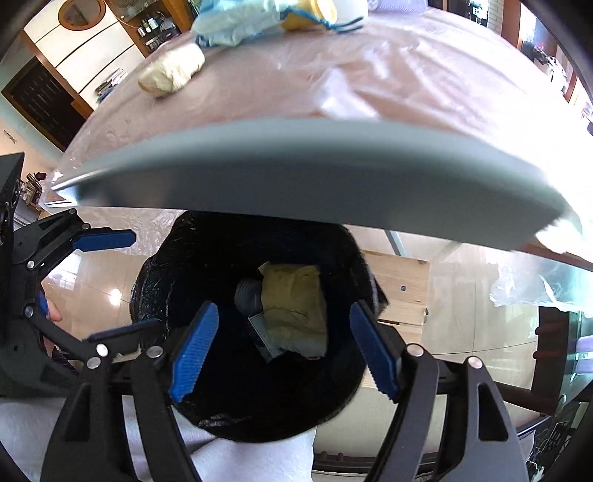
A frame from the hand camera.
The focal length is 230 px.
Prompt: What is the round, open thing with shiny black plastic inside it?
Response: a lined trash bin

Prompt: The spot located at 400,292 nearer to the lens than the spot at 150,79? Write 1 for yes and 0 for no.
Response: 0

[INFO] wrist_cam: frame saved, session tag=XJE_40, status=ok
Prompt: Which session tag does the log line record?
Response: XJE_40

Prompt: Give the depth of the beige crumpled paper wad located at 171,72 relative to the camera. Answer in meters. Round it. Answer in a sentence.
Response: Measured from the camera, the beige crumpled paper wad located at 171,72 is 0.11 meters away.

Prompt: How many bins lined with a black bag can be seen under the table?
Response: one

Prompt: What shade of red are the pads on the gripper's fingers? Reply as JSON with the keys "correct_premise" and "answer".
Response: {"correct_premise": false, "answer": "The pads on the gripper's fingers are blue, not red."}

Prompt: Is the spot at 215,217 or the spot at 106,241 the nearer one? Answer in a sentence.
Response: In the depth comparison of the spot at 215,217 and the spot at 106,241, the closer one is the spot at 106,241.

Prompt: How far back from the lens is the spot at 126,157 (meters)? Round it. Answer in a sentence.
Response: The distance between the lens and the spot at 126,157 is 0.07 meters.

